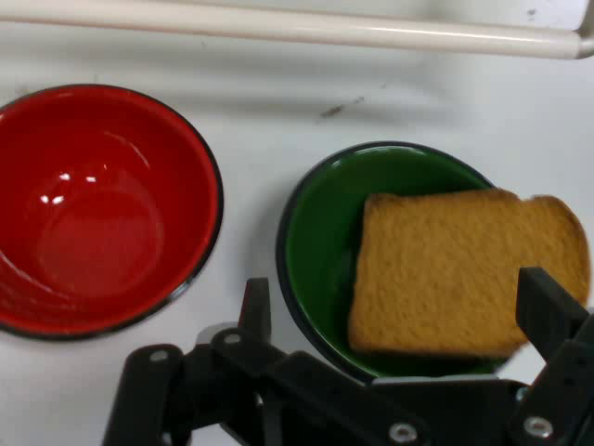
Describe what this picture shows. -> A black gripper is over a green bowl holding a slice of bread, with an empty red bowl to the left and a pale rod along the top.
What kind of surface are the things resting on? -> They are on a plain white surface with a few dark marks.
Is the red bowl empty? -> Yes, there is nothing inside the red bowl.
Could you check which is nearer to the camera, point column 54, row 202 or point column 514, row 76? -> point column 54, row 202
